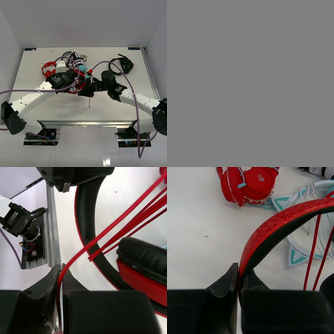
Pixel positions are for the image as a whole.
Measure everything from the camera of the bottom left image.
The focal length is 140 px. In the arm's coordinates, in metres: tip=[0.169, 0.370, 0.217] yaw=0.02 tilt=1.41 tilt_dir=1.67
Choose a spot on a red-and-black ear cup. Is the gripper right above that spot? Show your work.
Red-and-black ear cup: at (150, 268)
Where the gripper would land: (103, 298)
Error right in the image: about 0.080 m
Error up in the image: about -0.024 m (as if seen from straight overhead; perspective puts the point's pixel above the landing spot)
Image right, in the arm's axes = (cos(yaw), sin(yaw)) = (cos(0.02), sin(0.02)) = (1.000, 0.020)
Image up, in the arm's axes = (-sin(yaw), cos(yaw)) = (-0.020, 1.000)
Move = error right * image right + error up * image up = 0.080 * (1.000, 0.020) + (-0.024) * (-0.020, 1.000) = (0.080, -0.022) m
Goal = tip + move = (0.169, 0.370) + (0.080, -0.022) = (0.249, 0.348) m
Length of the move = sqrt(0.080^2 + (-0.022)^2) = 0.083 m
Lined up (within 0.02 m)? 0.083 >= 0.02, so no
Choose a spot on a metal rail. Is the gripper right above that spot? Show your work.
Metal rail: at (51, 229)
Where the gripper would land: (103, 298)
Error right in the image: about -0.156 m
Error up in the image: about 0.250 m
Image right, in the arm's axes = (cos(yaw), sin(yaw)) = (cos(0.02), sin(0.02)) = (1.000, 0.020)
Image up, in the arm's axes = (-sin(yaw), cos(yaw)) = (-0.020, 1.000)
Move = error right * image right + error up * image up = -0.156 * (1.000, 0.020) + 0.250 * (-0.020, 1.000) = (-0.161, 0.247) m
Goal = tip + move = (0.169, 0.370) + (-0.161, 0.247) = (0.008, 0.617) m
Length of the move = sqrt((-0.161)^2 + 0.247^2) = 0.295 m
Lined up (within 0.02 m)? 0.295 >= 0.02, so no
